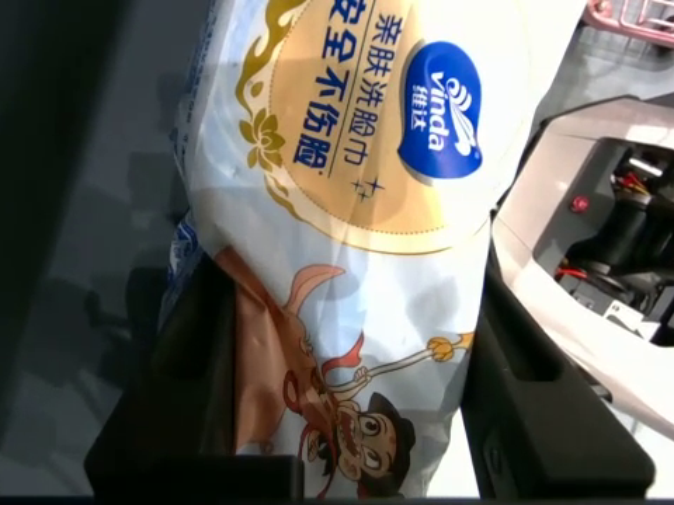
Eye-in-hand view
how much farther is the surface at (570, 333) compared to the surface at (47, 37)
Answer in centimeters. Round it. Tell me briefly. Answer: Estimated 62 cm.
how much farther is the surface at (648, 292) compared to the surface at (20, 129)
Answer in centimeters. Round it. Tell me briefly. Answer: Estimated 63 cm.
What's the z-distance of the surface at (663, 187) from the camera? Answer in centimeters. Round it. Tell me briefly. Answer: 85 cm or so.
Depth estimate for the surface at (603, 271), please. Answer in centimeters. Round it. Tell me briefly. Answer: I'd say 82 cm.
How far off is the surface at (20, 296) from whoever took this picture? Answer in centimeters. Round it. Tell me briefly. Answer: Roughly 21 cm.
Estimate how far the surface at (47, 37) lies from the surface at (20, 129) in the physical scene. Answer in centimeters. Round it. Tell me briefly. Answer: The distance is about 5 cm.
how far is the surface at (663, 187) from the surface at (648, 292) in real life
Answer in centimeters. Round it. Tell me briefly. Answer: Close to 19 cm.
